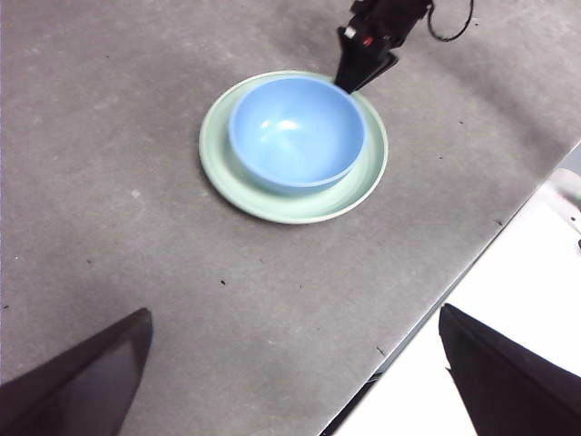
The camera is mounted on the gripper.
Is the blue bowl located at (297,127) situated within 30 in of the tips of the gripper's fingers, straight-line? Answer yes or no.
=> yes
The green plate located at (227,174) to the left of the fingertips? Answer yes or no.
=> yes
